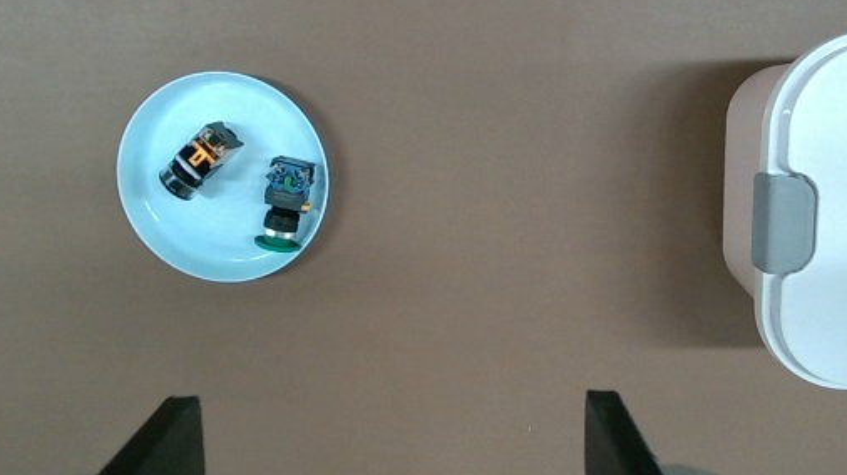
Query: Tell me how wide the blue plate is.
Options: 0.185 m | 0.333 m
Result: 0.185 m
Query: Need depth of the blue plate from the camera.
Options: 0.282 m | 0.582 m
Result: 0.582 m
